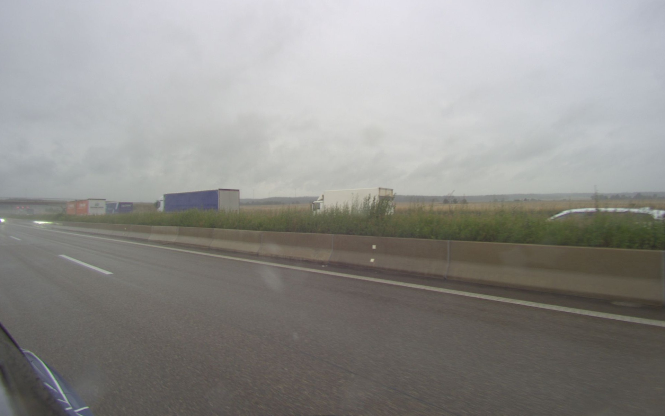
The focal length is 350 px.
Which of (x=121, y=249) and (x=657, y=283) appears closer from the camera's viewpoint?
(x=657, y=283)

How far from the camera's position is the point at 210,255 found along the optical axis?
12488 millimetres

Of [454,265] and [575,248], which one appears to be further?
[454,265]

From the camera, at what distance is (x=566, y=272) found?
6.26m

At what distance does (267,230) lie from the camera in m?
12.7

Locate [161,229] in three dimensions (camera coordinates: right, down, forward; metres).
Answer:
(-9.01, 1.19, 18.73)

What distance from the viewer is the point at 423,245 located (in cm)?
818

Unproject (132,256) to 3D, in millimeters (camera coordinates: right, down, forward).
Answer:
(-7241, 1784, 12863)

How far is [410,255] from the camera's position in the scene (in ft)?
27.4

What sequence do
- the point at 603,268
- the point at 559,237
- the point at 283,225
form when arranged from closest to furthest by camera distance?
the point at 603,268
the point at 559,237
the point at 283,225

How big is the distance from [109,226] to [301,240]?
20.5 metres

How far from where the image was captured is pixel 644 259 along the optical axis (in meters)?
5.58

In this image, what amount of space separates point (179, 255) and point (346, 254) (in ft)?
22.0

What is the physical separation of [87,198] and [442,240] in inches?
2520

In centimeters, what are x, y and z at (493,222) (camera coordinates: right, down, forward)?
(363, 34, 753)

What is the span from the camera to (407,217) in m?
9.69

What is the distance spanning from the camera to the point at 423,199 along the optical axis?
976 cm

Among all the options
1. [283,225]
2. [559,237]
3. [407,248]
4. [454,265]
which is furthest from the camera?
[283,225]

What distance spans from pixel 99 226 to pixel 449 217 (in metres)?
27.5

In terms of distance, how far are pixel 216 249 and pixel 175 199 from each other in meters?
32.7

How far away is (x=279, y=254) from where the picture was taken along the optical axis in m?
11.6

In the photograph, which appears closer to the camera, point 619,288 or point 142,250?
point 619,288

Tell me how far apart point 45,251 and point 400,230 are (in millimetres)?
15293
